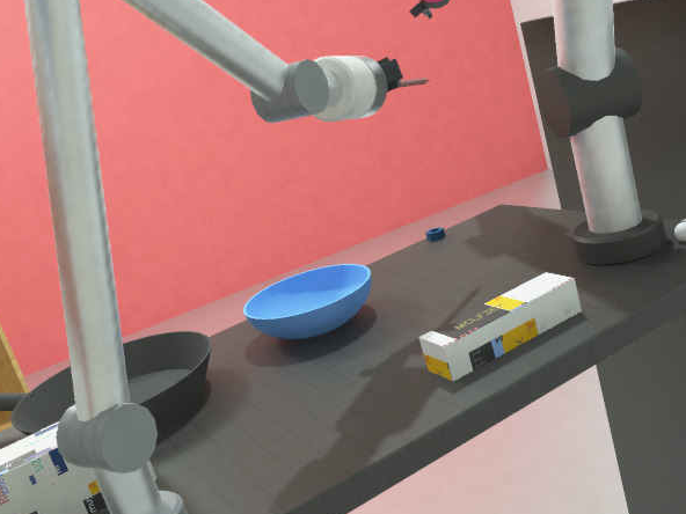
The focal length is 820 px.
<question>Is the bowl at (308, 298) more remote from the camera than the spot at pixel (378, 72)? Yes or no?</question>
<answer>yes</answer>
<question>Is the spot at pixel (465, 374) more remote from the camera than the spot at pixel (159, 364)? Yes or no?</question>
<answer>no</answer>
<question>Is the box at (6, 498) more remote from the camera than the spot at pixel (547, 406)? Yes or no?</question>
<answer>no</answer>
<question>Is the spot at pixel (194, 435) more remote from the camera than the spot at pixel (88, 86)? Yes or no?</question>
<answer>yes</answer>
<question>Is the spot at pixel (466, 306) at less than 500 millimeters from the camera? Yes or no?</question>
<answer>no</answer>
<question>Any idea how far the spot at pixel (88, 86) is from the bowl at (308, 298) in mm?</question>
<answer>549 millimeters</answer>
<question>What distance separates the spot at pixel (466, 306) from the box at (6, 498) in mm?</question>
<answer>536 millimeters</answer>
